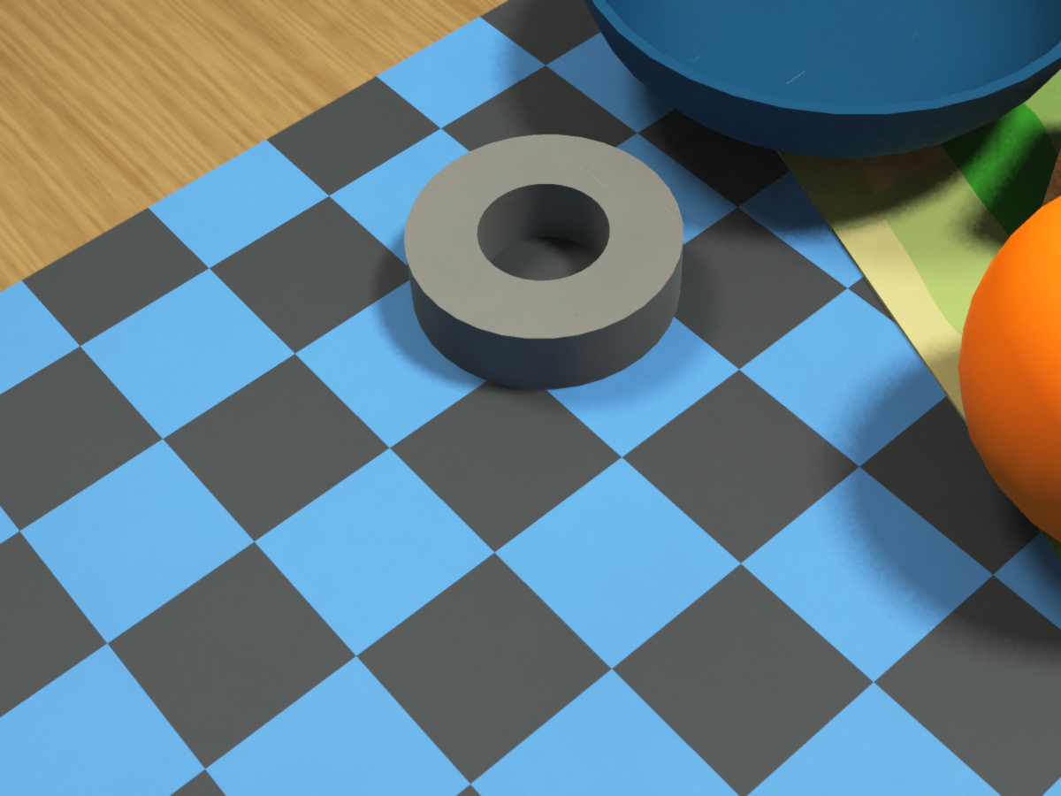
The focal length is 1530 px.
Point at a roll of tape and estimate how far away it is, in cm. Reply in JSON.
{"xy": [545, 315], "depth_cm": 35.1}
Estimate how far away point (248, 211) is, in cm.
40.2
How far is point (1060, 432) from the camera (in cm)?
28.5
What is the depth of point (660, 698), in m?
0.313
